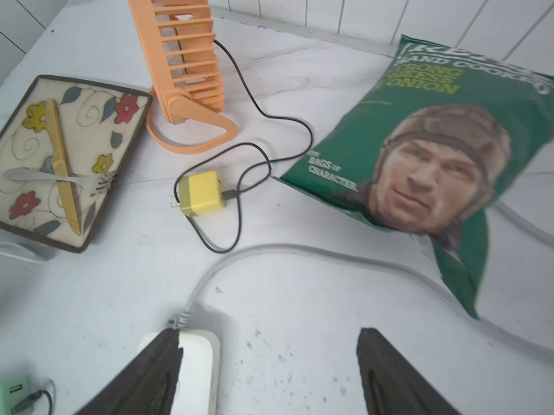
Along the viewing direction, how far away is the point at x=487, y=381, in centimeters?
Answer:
It's roughly 20.6 cm from the lens.
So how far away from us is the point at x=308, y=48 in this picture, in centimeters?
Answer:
It's roughly 33.0 cm from the lens.
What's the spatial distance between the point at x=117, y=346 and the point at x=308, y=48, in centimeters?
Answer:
Looks like 41.7 cm.
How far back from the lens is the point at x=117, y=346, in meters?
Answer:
I'd estimate 0.244 m.
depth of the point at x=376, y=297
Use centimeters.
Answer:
Looks like 23.3 cm.
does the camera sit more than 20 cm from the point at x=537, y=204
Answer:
Yes
